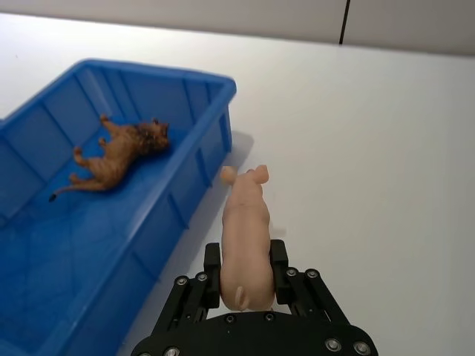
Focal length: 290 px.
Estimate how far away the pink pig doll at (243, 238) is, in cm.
16.3
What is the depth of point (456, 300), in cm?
19.2
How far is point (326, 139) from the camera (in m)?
0.299
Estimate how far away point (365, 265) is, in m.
0.212
